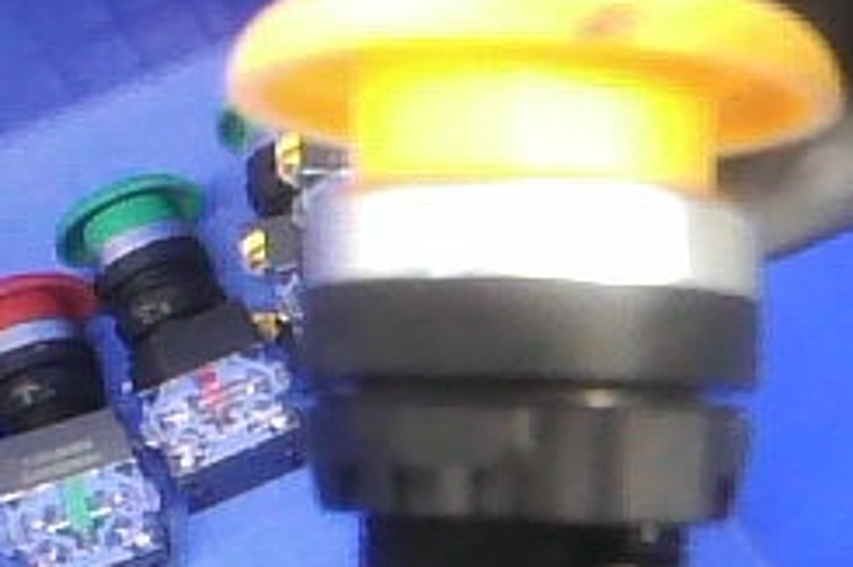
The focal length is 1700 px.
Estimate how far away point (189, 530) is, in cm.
42.6
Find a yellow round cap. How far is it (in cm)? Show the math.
Pixel: (450, 67)
Opposite edges: (232, 63), (837, 82)
Size in the image = √((837 - 232)² + (82 - 63)²) = 605 px
True size ≈ 3.3 cm
Distance = focal length · true size / size in the image = 1700 · 3.3 / 605 = 9.3 cm
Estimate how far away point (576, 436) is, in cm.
8.6
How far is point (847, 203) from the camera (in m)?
0.174
